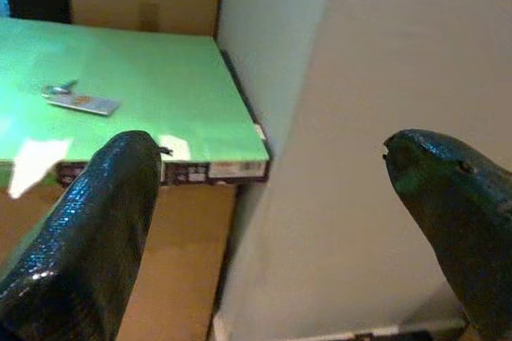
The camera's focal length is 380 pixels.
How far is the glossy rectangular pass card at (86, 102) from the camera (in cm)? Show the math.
True size ≈ 8.9 cm
Edge pixels: (49, 96), (115, 108)
Apparent size = √((115 - 49)² + (108 - 96)²) = 67 px
Depth = focal length × true size / apparent size = 380 × 8.9 / 67 = 50.5 cm
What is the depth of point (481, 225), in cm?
6.9
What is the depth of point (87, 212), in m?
0.06
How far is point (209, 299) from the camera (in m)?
0.73
